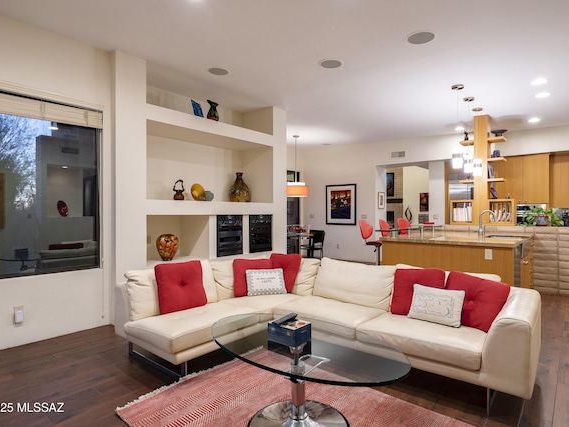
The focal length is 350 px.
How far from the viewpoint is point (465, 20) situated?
2.99 metres

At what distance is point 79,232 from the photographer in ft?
12.2

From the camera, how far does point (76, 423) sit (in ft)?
6.97

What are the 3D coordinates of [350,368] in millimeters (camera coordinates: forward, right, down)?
(1895, 358, 839)

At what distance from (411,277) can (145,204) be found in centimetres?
289

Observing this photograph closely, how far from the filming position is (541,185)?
6.65 meters

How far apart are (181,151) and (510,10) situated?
4.08 m

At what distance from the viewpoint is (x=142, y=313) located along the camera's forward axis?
2.95 meters

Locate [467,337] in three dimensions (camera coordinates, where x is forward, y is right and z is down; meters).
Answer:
(2.31, 1.22, 0.83)

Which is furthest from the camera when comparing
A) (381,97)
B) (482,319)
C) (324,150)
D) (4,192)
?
(324,150)

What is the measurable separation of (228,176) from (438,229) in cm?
376

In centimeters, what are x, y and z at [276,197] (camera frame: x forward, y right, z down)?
(561, -12, -25)

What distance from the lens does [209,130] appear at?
4.70 m

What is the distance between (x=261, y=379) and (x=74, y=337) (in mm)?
2070

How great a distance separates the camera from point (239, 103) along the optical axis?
5.43 metres

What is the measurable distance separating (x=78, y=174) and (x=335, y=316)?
2.94 meters

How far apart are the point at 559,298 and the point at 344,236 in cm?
465

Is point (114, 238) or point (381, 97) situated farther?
point (381, 97)

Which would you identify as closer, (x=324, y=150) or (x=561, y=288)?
(x=561, y=288)

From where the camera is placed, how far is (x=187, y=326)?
2.66m

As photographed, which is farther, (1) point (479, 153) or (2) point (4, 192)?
(1) point (479, 153)

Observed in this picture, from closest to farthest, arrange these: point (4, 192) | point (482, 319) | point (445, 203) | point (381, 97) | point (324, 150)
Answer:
1. point (482, 319)
2. point (4, 192)
3. point (381, 97)
4. point (445, 203)
5. point (324, 150)

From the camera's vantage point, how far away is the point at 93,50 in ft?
12.3
